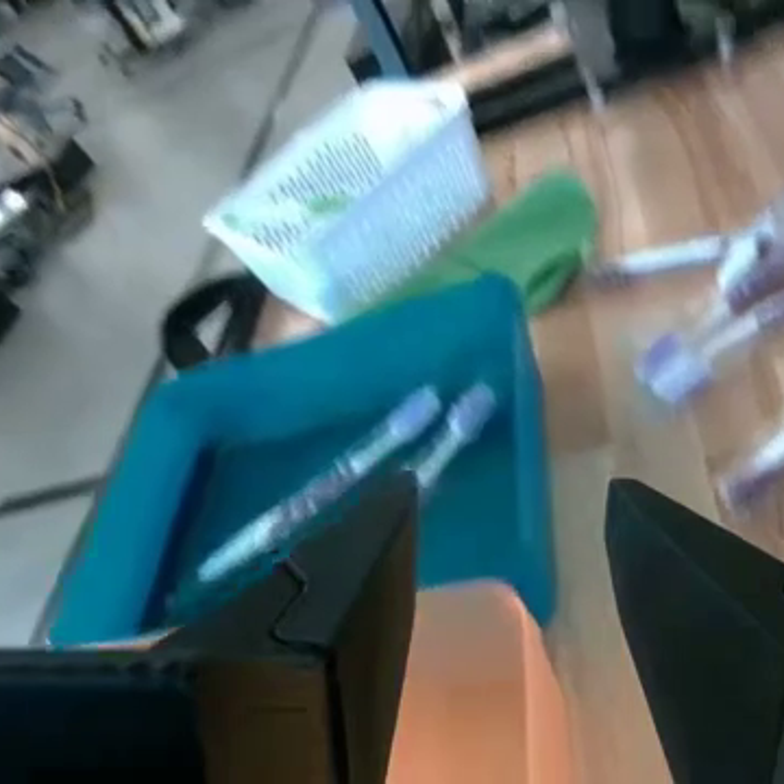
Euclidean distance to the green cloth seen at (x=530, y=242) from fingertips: 408 millimetres.
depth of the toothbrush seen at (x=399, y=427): 411 millimetres.
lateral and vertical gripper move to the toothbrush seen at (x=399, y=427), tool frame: Left 41 millimetres, down 101 millimetres.
